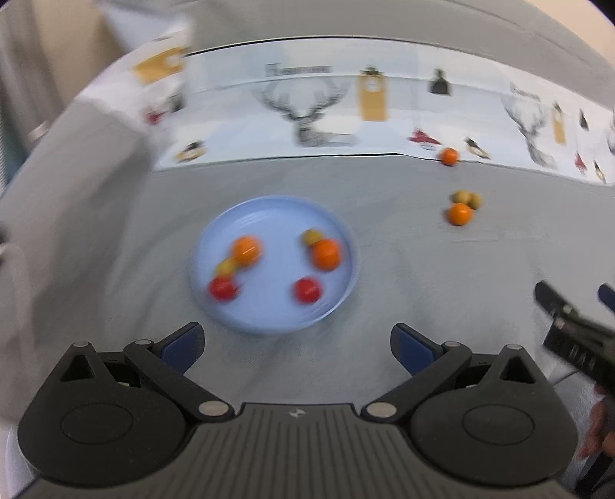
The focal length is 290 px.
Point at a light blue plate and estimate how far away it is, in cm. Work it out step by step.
Position in the image: (265, 307)
Opposite edges: (191, 265), (358, 265)
Size in pixels = 358 - 191 = 167 px
True size: about 19.9 cm
Distance = focal length * true size / size in pixels = 290 * 19.9 / 167 = 34.6 cm
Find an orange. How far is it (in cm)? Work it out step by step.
Position in the image: (327, 250)
Opposite edges: (326, 238), (326, 270)
Size in pixels = 270 - 238 = 32 px
True size: about 3.8 cm
Distance = focal length * true size / size in pixels = 290 * 3.8 / 32 = 34.4 cm
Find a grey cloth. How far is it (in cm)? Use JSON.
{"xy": [107, 233], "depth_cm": 32.2}
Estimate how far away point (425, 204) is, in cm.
42.3
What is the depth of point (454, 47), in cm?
44.7
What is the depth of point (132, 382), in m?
0.082
